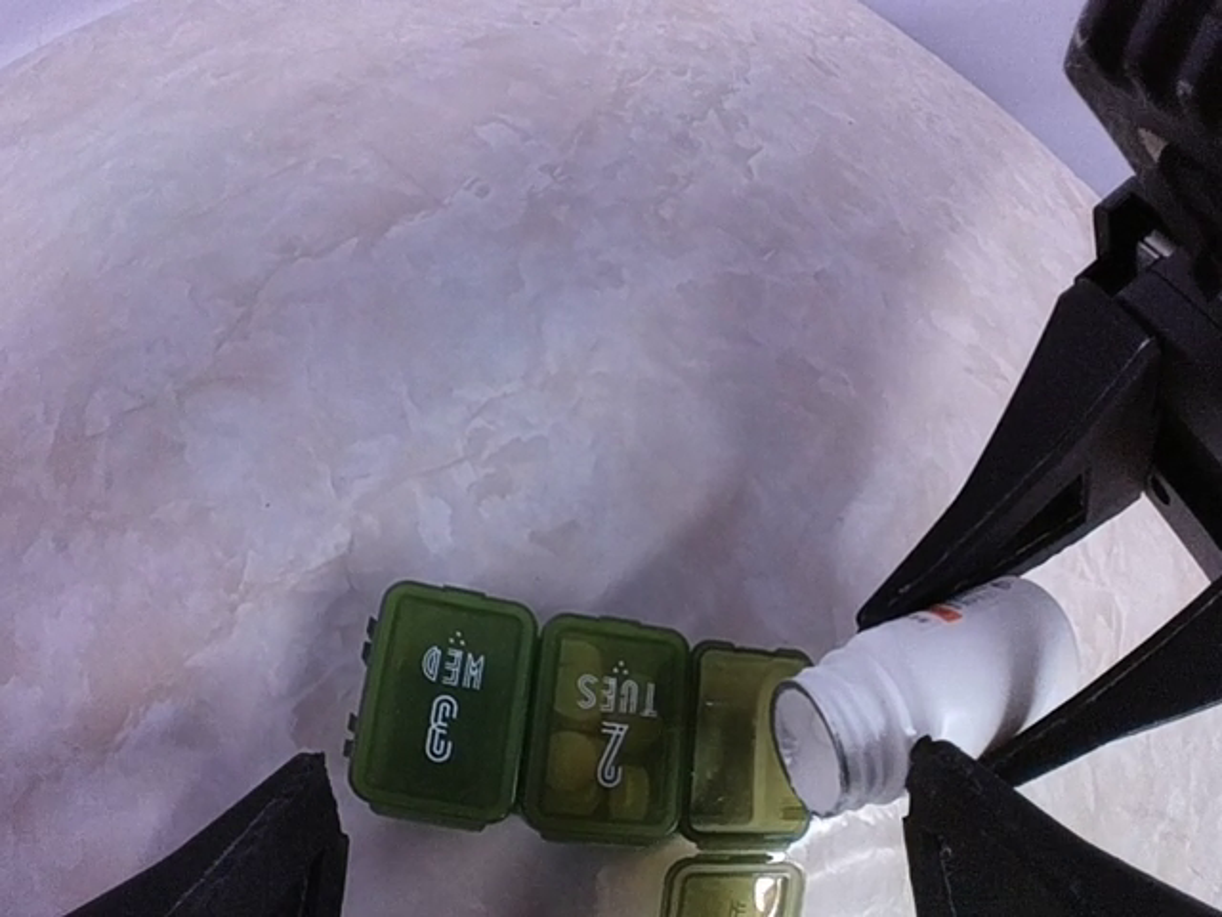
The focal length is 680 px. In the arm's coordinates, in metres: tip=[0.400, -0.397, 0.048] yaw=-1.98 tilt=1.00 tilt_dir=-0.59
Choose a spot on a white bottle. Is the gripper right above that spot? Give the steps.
White bottle: at (969, 669)
Where the gripper would land: (598, 794)
Error right in the picture ≈ 0.055 m
Error up in the picture ≈ 0.015 m
Picture right, in the arm's axes = (cos(yaw), sin(yaw)) = (cos(-1.98), sin(-1.98)) = (-0.398, -0.917)
Picture up, in the arm's axes = (-sin(yaw), cos(yaw)) = (0.917, -0.398)
Move = error right × picture right + error up × picture up = 0.055 × (-0.398, -0.917) + 0.015 × (0.917, -0.398) = (-0.008, -0.056) m
New position = tip + move = (0.400, -0.397) + (-0.008, -0.056) = (0.392, -0.453) m
Length of the move = √((-0.008)² + (-0.056)²) = 0.057 m
Lined up (within 0.02 m)? 0.057 ≥ 0.02, so no
